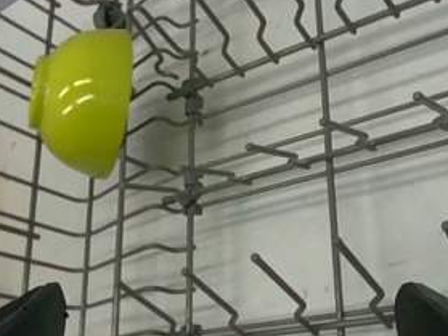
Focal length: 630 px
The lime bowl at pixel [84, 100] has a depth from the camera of 0.420 metres.
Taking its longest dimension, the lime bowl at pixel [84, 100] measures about 0.098 metres.
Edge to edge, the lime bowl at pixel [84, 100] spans 0.069 metres.
